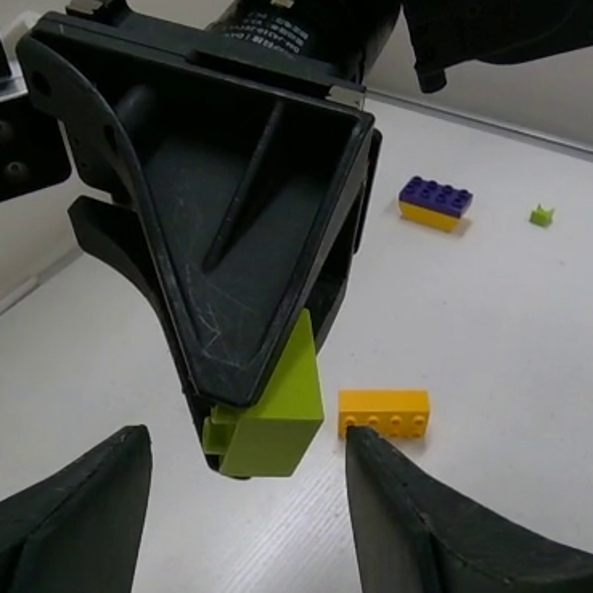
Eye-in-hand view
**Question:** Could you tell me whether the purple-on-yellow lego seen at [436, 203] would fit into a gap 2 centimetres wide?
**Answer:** no

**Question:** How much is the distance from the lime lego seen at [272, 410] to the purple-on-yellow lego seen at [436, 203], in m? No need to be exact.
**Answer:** Roughly 0.51 metres in a straight line.

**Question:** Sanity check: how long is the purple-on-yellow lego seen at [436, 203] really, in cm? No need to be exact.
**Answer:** around 7 centimetres

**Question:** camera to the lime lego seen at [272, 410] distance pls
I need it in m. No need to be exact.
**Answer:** Somewhere near 0.14 metres.

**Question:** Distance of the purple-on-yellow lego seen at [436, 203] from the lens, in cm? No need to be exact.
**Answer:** About 60 centimetres.

